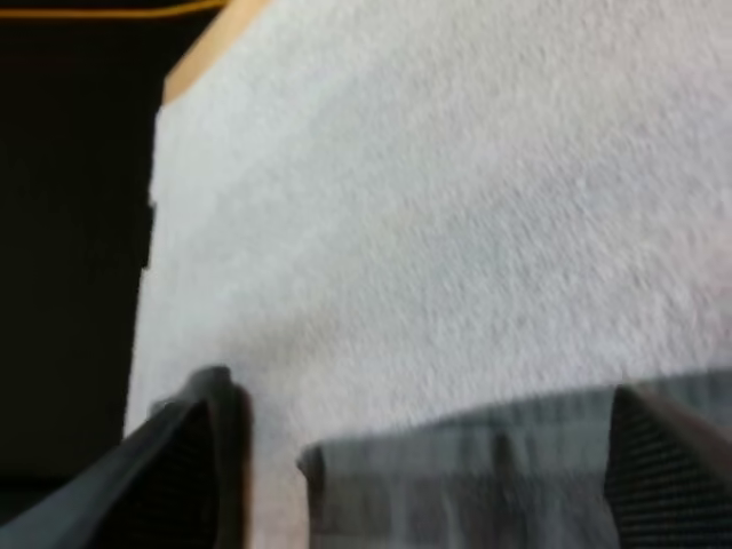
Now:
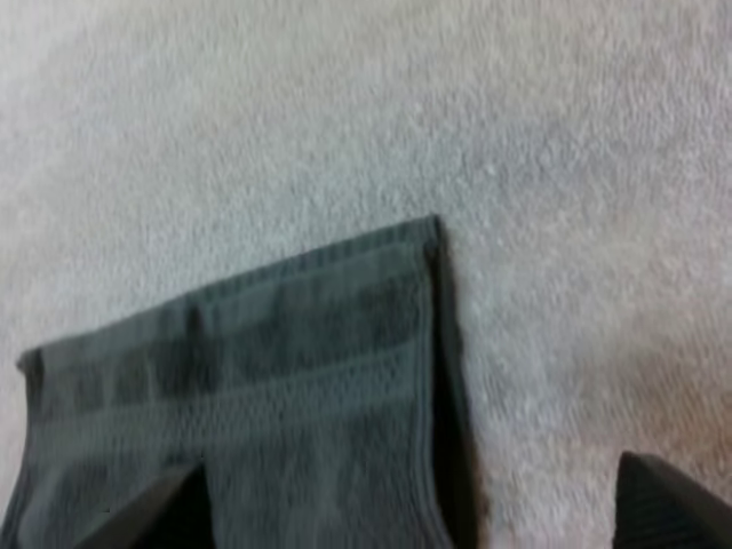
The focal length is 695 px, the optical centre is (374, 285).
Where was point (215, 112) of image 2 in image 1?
[500, 228]
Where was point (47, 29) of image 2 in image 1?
[303, 138]
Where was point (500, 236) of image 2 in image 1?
out of view
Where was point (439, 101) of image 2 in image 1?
out of view
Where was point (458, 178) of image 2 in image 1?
out of view
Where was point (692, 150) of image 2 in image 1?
out of view
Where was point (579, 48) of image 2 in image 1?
out of view
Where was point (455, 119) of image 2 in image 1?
out of view
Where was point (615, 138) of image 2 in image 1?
out of view
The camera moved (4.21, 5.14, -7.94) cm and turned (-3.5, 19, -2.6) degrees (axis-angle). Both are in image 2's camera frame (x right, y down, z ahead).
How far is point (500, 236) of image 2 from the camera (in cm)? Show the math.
Match in image 1: out of view, so can't triangulate
Depth by eye: about 27.5 cm
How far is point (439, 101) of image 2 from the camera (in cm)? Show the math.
Match in image 1: out of view, so can't triangulate
Depth by eye: about 30.4 cm
